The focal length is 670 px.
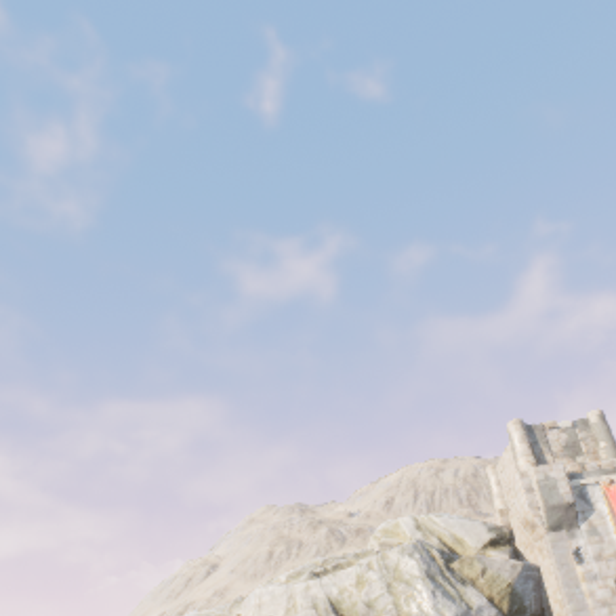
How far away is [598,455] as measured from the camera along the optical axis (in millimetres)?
34191

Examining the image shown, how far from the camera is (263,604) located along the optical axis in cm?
2957

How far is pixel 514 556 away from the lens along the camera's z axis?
2984 centimetres

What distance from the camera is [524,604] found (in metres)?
26.1

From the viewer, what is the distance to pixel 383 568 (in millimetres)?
27593

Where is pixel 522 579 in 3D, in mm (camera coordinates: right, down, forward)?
(9411, 11965, 26864)

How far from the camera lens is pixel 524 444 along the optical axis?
112 feet

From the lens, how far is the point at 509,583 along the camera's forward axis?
26.9 metres

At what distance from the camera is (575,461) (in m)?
34.0

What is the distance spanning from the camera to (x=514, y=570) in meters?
27.3
